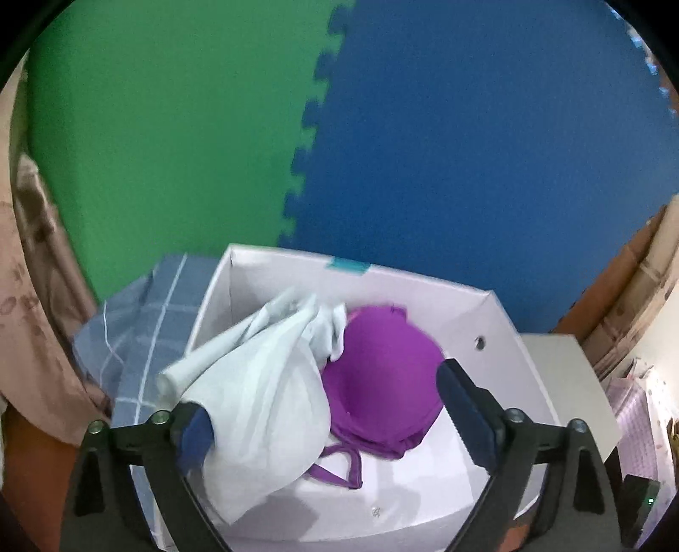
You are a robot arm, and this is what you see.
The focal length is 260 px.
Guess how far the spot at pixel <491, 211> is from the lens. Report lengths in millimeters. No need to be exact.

416 mm

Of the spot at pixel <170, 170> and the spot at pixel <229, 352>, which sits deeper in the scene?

The spot at pixel <170, 170>

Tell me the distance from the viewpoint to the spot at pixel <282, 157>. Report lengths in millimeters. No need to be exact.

340 mm

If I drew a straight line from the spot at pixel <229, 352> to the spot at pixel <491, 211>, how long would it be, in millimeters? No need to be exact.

483 mm

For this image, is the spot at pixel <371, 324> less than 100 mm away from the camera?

No

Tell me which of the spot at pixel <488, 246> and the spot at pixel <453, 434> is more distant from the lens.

The spot at pixel <488, 246>

